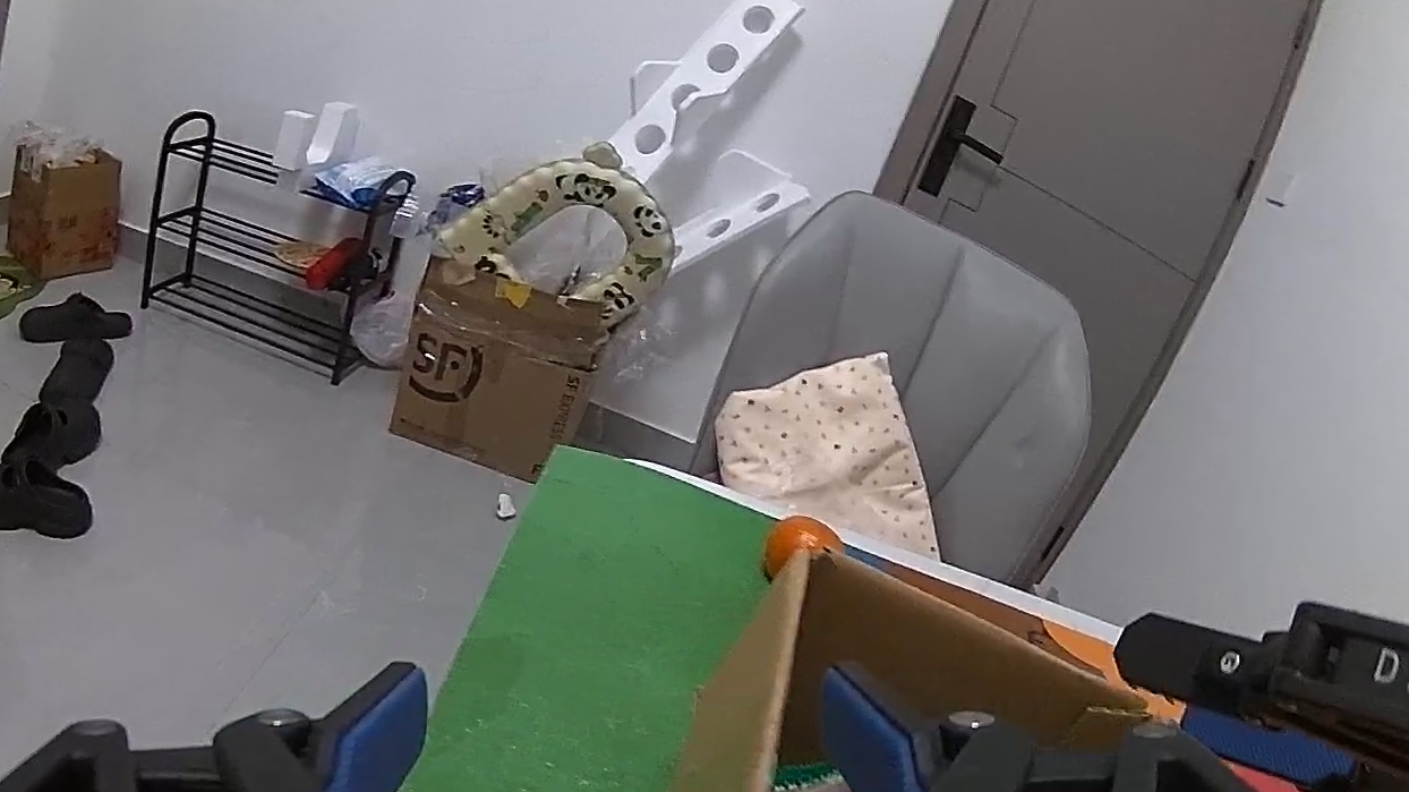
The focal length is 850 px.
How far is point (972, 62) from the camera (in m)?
1.58
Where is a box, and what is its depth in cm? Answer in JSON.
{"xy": [500, 362], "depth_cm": 168.4}
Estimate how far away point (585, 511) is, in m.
0.44
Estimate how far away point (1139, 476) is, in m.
1.77
